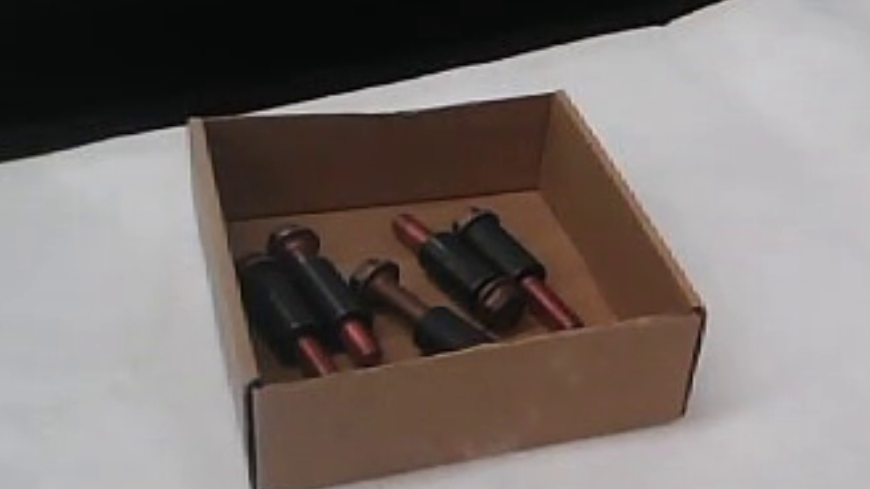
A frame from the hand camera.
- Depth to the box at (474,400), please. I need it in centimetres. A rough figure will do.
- Estimated at 41 centimetres.
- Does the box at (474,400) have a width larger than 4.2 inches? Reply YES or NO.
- YES
